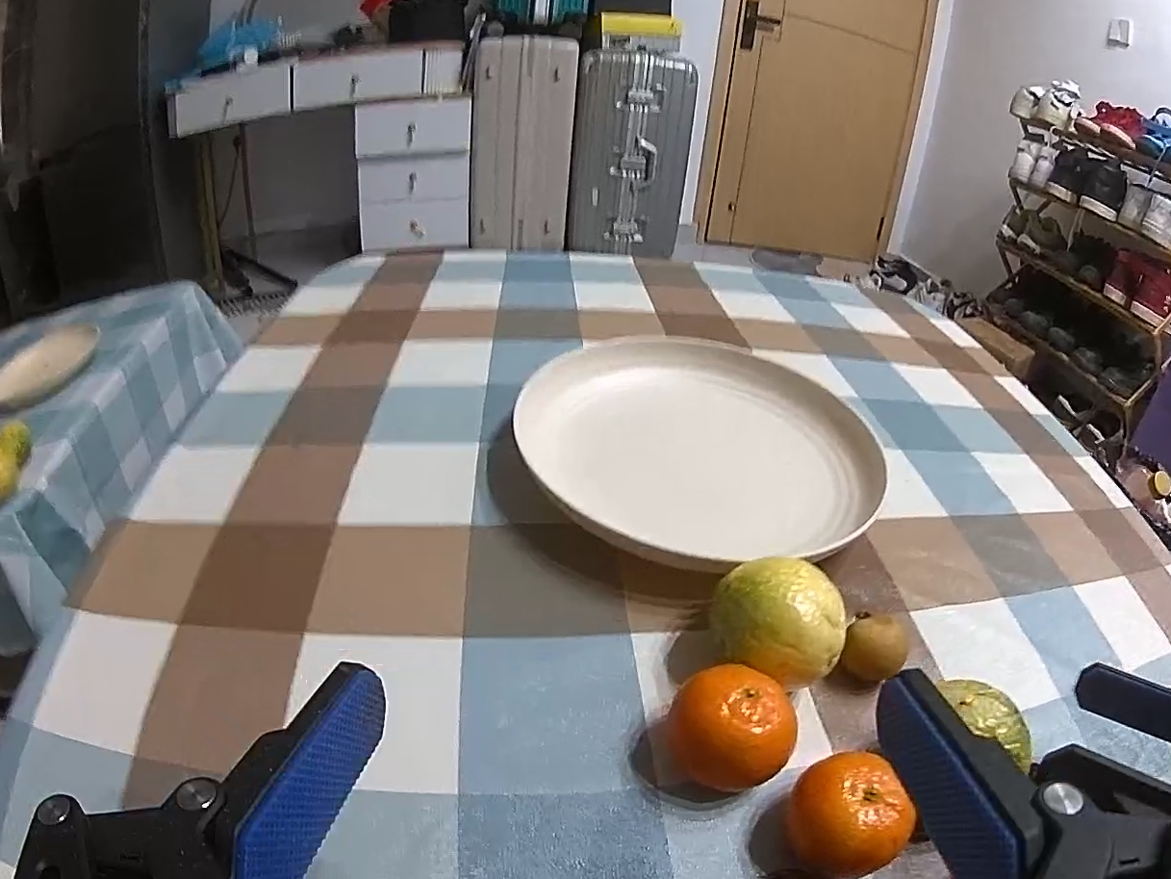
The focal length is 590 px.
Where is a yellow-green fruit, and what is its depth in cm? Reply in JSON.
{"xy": [776, 613], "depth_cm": 19.1}
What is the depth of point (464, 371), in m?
0.381
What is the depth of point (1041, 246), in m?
1.382
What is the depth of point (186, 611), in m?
0.205
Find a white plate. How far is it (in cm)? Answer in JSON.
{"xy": [711, 456], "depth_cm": 32.7}
